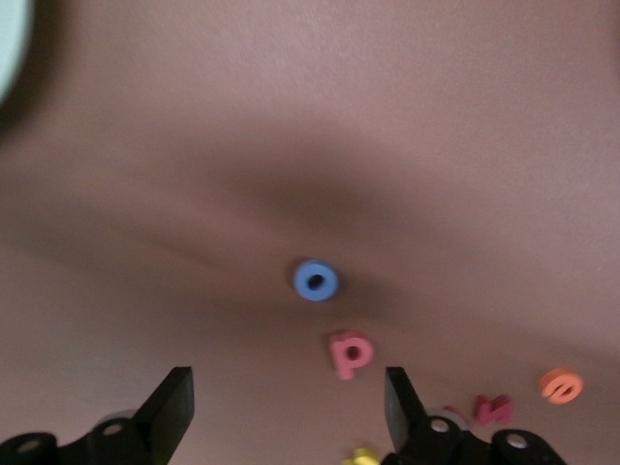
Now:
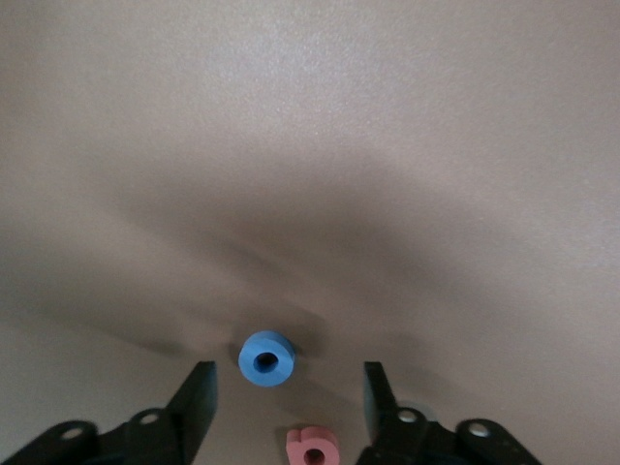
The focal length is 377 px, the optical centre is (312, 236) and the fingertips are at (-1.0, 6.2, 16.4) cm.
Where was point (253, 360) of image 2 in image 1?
[305, 281]
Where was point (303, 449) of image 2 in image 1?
[345, 347]
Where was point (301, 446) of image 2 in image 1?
[343, 344]
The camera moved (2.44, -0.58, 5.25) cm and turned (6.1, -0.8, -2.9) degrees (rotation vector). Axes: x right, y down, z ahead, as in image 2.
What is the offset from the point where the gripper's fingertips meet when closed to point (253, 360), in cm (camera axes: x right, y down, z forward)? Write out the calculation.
Match in image 1: (305, 281)
Lens distortion: small
Corrected for the turn = (305, 281) rotated by (-6.1, 0.8, 2.9) degrees = (307, 322)
Disparity in x = 307 − 253 = 54 px
Pixels from centre = 307 − 312 = -5 px
Depth = (focal length × move right − pixels from centre × move ahead) / disparity = (377 × 2.44 − (-5) × 5.25) / 54 = (919.88 − (-26.25)) / 54 = 946.13 / 54 = 17.5 cm
Right of the camera = (x − centre x) × depth / focal length = (253 − 312) × 17.5 / 377 = -2.7 cm
Down from the camera = (y − centre y) × depth / focal length = (360 − 236) × 17.5 / 377 = 5.8 cm
From the fingertips = (right, down, depth) − fingertips = (-2.7, 5.8, 17.5) − (-1.0, 6.2, 16.4) = (-1.7, -0.4, 1.1) cm
Is that point where the fingertips would close? maybe
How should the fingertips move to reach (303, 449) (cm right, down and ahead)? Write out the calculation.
Match in image 1: (345, 347)
Lens distortion: small
Corrected for the turn = (345, 347) rotated by (-6.1, 0.8, 2.9) degrees = (345, 394)
Disparity in y = 394 − 449 = -55 px
Pixels from centre = 394 − 236 = 158 px
Depth = (focal length × move down − pixels from centre × move ahead) / disparity = (377 × (-0.58) − 158 × 5.25) / (-55) = (-218.66 − 829.5) / (-55) = -1048.16 / (-55) = 19.1 cm
Right of the camera = (x − centre x) × depth / focal length = (303 − 312) × 19.1 / 377 = -0.5 cm
Down from the camera = (y − centre y) × depth / focal length = (449 − 236) × 19.1 / 377 = 10.8 cm
From the fingertips = (right, down, depth) − fingertips = (-0.5, 10.8, 19.1) − (-1.0, 6.2, 16.4) = (0.5, 4.6, 2.7) cm
Is that point where the fingertips would close? no
